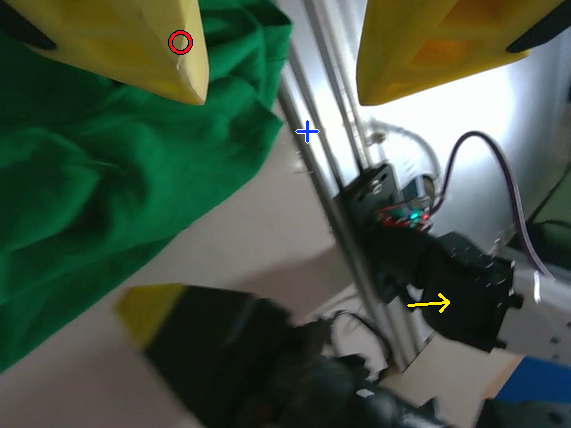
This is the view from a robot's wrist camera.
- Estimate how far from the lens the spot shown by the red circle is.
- approximately 72 millimetres
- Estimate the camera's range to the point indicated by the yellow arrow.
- approximately 316 millimetres
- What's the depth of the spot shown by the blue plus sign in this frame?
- approximately 303 millimetres
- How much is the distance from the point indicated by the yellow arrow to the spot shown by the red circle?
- approximately 319 millimetres
